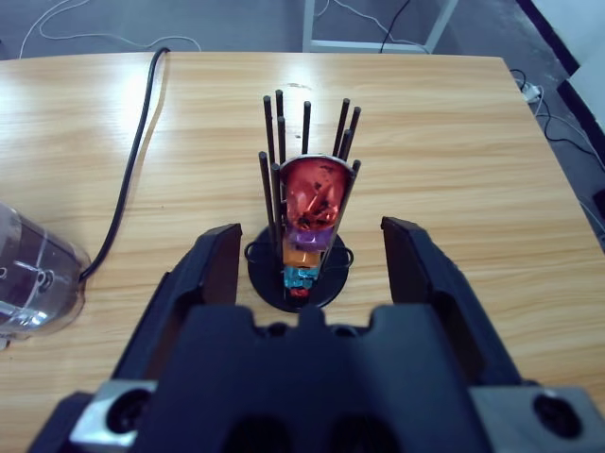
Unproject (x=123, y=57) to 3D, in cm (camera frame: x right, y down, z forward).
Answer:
(-28.2, -27.6, 41.7)

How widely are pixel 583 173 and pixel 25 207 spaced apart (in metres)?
2.115

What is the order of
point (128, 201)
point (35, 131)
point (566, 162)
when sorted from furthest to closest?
point (566, 162) > point (35, 131) > point (128, 201)

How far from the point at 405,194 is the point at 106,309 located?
1.182ft

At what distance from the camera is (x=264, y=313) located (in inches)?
11.40

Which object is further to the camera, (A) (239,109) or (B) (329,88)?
(B) (329,88)

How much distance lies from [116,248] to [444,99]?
1.640 feet

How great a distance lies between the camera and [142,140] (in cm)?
36.1

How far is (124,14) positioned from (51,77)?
1.776 m

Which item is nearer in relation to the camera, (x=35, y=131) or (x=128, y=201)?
(x=128, y=201)

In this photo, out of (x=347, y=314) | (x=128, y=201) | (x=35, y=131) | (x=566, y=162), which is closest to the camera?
(x=347, y=314)

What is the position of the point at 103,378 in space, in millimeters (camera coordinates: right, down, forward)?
(-189, 128, 253)

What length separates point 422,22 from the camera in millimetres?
1814

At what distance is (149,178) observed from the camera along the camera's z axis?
340 mm

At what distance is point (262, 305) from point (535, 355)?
0.295 meters

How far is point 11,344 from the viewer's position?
0.839ft

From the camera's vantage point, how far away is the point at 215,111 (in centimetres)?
39.1

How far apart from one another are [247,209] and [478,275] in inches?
11.13

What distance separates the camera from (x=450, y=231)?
13.68 inches

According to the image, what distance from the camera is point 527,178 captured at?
0.391 m

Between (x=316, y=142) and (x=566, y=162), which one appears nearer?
(x=316, y=142)

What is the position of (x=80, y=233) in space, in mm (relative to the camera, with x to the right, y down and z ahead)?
(-252, -6, 306)

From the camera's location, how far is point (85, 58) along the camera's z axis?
1.343 feet
